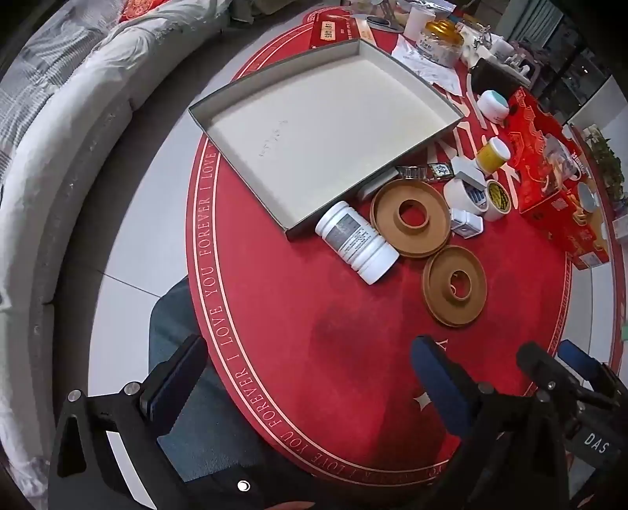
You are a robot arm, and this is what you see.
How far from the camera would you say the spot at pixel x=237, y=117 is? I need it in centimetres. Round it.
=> 25 cm.
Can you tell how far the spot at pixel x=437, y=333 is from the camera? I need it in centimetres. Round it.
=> 21 cm.
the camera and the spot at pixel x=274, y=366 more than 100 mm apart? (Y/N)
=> Y.
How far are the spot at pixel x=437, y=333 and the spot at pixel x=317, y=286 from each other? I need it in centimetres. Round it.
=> 13 cm.
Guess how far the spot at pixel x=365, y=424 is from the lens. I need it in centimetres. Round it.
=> 19 cm.
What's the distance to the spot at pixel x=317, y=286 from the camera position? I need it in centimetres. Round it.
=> 22 cm.
